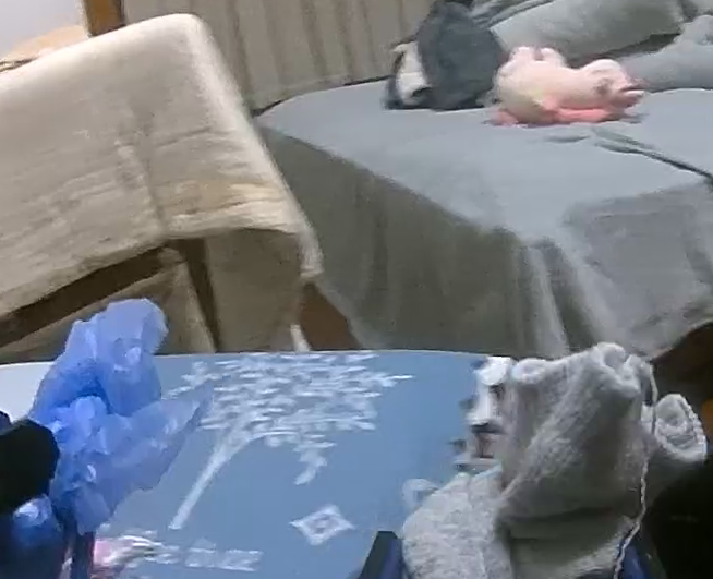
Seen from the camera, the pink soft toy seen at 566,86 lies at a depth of 120 cm.
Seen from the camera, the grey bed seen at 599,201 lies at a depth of 88 cm.
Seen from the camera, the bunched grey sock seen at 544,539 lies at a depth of 11 cm.
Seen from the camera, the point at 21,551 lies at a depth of 15 cm.
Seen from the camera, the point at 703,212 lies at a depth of 93 cm.
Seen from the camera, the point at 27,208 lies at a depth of 75 cm.
